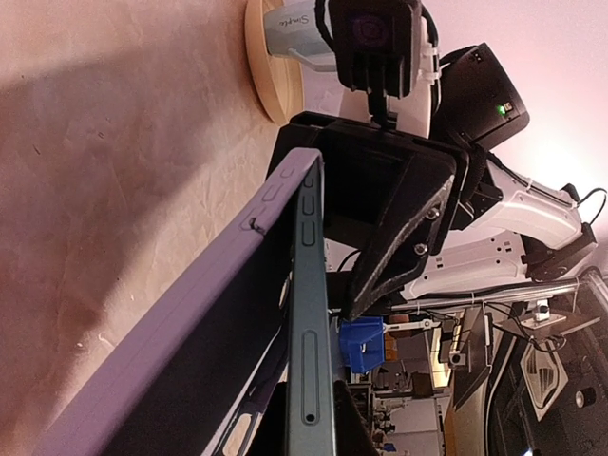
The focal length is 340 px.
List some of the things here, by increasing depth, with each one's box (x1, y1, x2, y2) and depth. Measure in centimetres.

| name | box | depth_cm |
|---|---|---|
| white cup | [264, 0, 336, 72] | 34.6 |
| round wooden tray | [245, 0, 304, 126] | 42.5 |
| blue plastic bin | [339, 317, 385, 373] | 86.3 |

